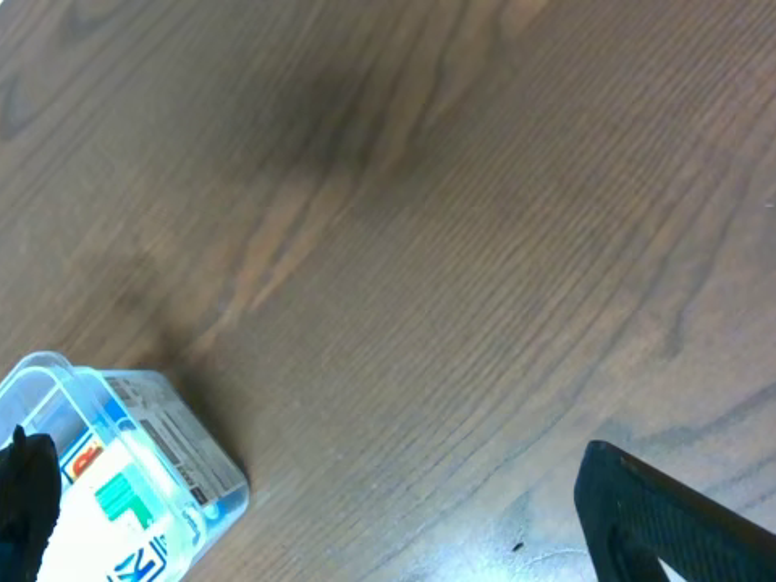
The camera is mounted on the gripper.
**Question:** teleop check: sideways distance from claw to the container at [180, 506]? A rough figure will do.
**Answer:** 0.07 m to the left

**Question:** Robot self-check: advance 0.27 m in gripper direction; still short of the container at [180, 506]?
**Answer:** No

